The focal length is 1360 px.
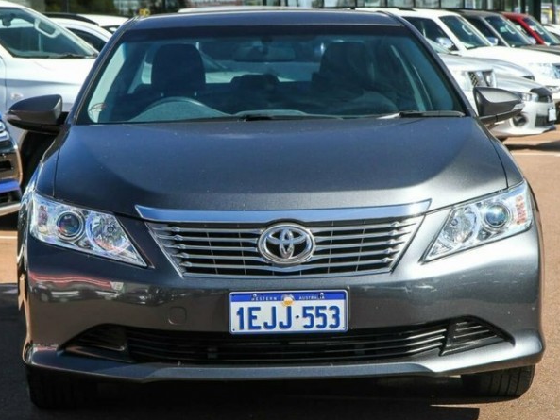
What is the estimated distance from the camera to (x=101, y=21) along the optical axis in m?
17.9

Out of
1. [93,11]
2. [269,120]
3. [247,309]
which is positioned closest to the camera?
[247,309]

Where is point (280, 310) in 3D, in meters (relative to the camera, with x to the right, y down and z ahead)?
(0.00, 0.33, 4.40)

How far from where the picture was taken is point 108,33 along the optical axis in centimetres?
1515

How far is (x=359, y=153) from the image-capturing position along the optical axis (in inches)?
192

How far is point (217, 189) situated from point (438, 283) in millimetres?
796

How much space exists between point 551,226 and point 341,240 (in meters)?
5.95

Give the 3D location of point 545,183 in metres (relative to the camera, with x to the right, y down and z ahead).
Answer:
(2.59, -0.26, 13.26)

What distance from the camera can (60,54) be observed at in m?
11.7

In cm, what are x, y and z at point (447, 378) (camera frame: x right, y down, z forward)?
(67, 68, 548)

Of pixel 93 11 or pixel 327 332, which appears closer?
pixel 327 332

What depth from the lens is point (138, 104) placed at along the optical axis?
19.0ft

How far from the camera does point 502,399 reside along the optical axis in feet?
16.9

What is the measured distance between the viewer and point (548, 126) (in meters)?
16.1

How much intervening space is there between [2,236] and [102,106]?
462 cm

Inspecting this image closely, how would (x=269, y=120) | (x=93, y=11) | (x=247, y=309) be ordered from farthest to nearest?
(x=93, y=11) > (x=269, y=120) > (x=247, y=309)

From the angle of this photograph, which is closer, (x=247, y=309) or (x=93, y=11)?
(x=247, y=309)

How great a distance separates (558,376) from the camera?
5526 mm

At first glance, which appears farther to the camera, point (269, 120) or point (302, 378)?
point (269, 120)

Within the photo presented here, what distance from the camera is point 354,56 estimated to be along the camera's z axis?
238 inches

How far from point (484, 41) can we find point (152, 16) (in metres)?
14.5

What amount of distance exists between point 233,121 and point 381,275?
1361mm

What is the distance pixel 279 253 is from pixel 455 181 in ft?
2.28
